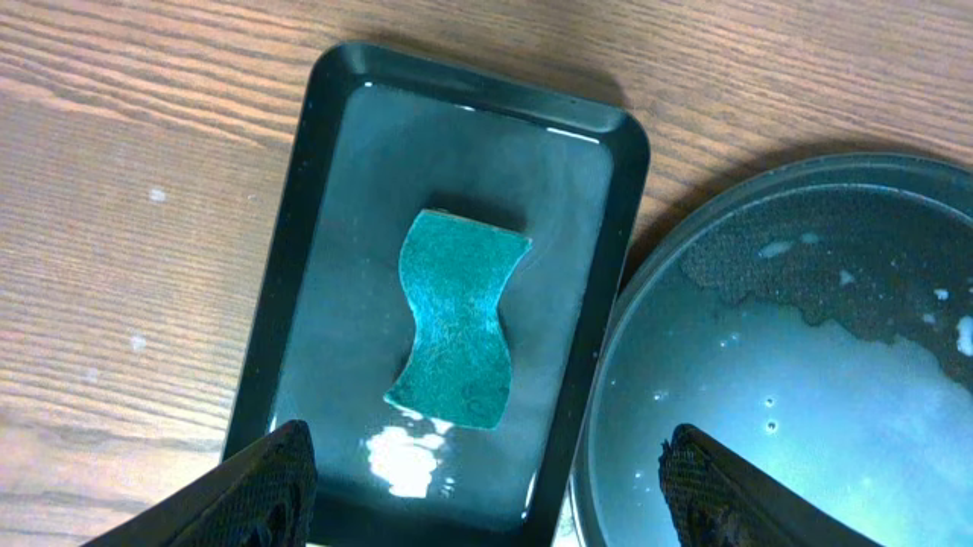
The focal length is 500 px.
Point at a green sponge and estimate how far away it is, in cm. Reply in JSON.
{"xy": [461, 256], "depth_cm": 27.3}
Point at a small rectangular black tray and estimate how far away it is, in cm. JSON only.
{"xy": [427, 134], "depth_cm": 30.1}
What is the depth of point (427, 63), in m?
0.263
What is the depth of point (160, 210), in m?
0.297
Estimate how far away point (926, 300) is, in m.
0.313
